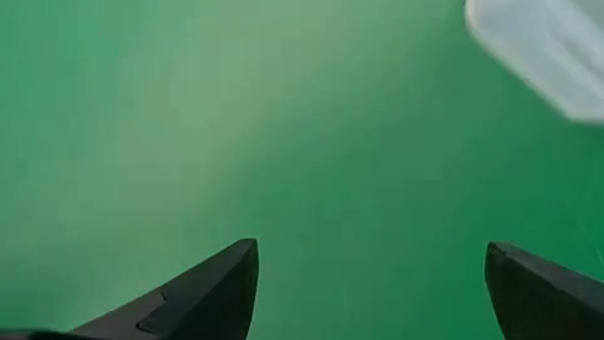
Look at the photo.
- Check whether the distance from the camera to the spot at (336, 229) is below 60 centimetres.
- yes
- Find the depth of the spot at (382, 138). Round it. Don't use digits.
- twenty-five centimetres
- What distance is the spot at (373, 36) from the camera at? Round it. Don't use digits.
- twenty-five centimetres
- I want to know how far the spot at (494, 0) is from the camera. Round it. Don't use digits.
- twenty-five centimetres
- Judge whether the spot at (461, 1) lies more than 40 centimetres away from the camera.
- no
